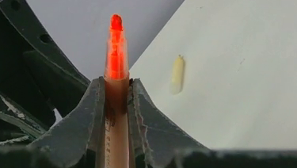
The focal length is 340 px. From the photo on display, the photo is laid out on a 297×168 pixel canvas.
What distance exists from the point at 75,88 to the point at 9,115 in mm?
43

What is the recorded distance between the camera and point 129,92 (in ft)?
0.43

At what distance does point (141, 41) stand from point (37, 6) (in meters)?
0.29

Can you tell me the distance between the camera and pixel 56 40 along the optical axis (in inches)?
31.70

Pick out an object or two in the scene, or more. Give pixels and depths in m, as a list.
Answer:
- yellow pen (177, 74): 0.695 m

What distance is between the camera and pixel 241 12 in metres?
0.69

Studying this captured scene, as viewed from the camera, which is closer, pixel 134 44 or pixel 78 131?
pixel 78 131

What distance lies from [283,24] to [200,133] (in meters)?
0.23

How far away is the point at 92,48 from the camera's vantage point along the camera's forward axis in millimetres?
853

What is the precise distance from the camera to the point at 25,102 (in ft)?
0.78

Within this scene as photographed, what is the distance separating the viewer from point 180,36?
0.80m

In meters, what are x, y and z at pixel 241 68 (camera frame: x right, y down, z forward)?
(0.154, -0.027, 0.590)

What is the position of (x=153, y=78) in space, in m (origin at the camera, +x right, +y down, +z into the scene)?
(0.009, -0.013, 0.763)

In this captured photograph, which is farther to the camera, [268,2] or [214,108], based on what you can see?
[268,2]

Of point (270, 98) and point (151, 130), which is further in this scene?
point (270, 98)

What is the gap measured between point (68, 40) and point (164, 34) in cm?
23.8

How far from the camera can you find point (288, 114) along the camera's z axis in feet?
1.56

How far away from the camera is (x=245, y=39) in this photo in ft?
2.06
